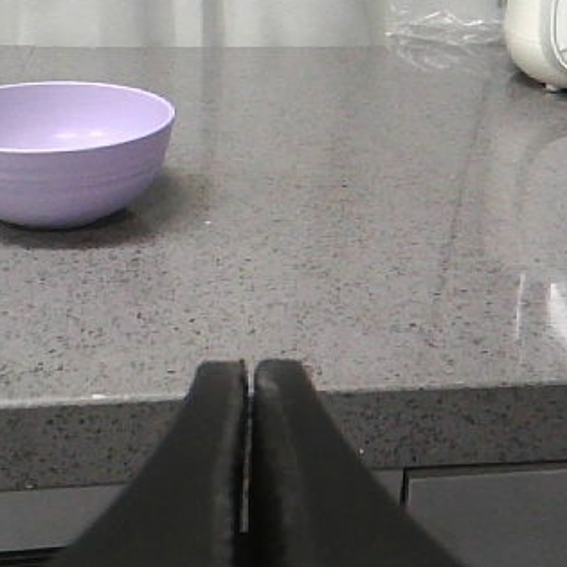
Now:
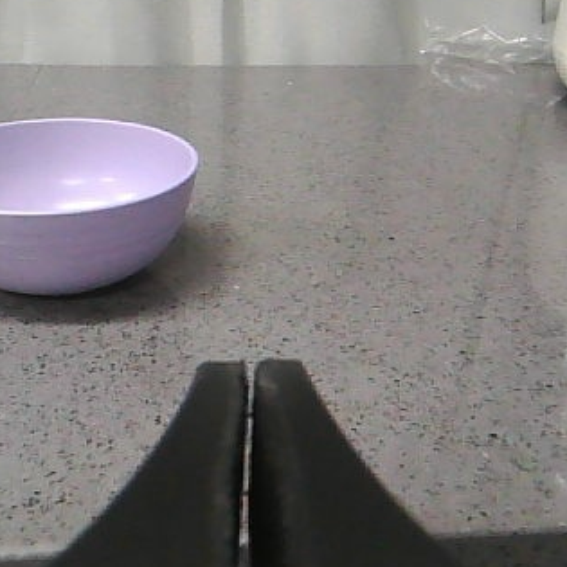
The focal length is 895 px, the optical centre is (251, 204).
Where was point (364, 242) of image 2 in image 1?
[321, 188]
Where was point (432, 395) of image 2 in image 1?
[367, 298]
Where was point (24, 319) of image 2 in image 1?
[26, 246]
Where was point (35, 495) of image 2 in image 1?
[39, 365]
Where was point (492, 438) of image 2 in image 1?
[411, 326]
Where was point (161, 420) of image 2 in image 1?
[141, 316]
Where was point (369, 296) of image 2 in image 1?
[322, 228]
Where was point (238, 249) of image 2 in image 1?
[210, 194]
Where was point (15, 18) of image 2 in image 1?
[10, 4]
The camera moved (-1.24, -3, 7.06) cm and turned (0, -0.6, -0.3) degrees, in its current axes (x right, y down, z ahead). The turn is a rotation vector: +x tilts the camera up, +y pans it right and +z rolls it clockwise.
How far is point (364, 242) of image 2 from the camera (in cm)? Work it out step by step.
Match in image 1: (321, 188)
Lens distortion: small
With the camera's turn undone = (321, 188) rotated by (0, 0.6, 0.3) degrees = (331, 188)
Shift in y = 188 - 242 = -54 px
Pixels from centre = 188 - 204 = -16 px
Depth = (focal length · move down - pixels from centre · move ahead) / shift = (895 · (-3) - (-16) · 7.06) / (-54) = (-2685 - (-112.96)) / (-54) = -2572.04 / (-54) = 47.6 cm
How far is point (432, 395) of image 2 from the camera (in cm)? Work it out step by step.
Match in image 1: (367, 298)
Lens distortion: small
With the camera's turn undone = (367, 298) rotated by (0, 0.6, 0.3) degrees = (376, 299)
Shift in y = 299 - 395 = -96 px
Pixels from centre = 299 - 204 = 95 px
Depth = (focal length · move down - pixels from centre · move ahead) / shift = (895 · (-3) - 95 · 7.06) / (-96) = (-2685 - 670.7) / (-96) = -3355.7 / (-96) = 35.0 cm
